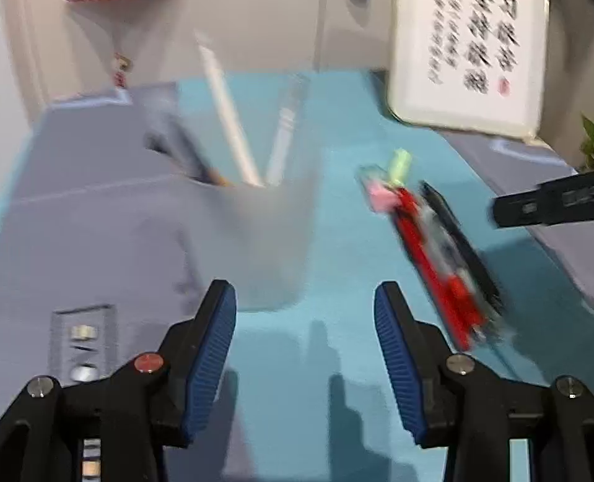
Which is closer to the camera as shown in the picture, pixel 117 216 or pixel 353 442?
pixel 353 442

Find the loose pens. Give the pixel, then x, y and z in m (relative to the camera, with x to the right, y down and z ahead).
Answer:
(443, 260), at (0.098, 0.015, 0.241)

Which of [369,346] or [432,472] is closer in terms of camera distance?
[432,472]

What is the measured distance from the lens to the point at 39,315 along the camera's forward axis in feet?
0.639

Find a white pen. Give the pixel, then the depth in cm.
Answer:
[225, 118], 18.4 cm

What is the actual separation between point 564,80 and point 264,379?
3.199 ft

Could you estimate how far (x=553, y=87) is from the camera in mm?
754

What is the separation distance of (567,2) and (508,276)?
84.4cm

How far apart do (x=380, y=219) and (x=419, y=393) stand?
0.696 ft

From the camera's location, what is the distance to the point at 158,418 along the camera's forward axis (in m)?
0.068

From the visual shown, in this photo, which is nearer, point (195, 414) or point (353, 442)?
point (195, 414)

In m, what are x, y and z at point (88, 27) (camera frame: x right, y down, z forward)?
(-0.355, -0.343, 0.490)

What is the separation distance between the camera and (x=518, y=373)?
191mm

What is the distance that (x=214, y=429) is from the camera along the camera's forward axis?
168 mm

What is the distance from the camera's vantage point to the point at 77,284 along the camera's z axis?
21.5cm

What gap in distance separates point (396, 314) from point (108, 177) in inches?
10.66

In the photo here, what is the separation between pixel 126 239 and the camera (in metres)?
0.245

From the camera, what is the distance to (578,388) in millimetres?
64

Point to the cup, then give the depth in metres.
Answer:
(267, 237), 0.172 metres

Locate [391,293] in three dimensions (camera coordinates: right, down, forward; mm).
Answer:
(28, 16, 111)
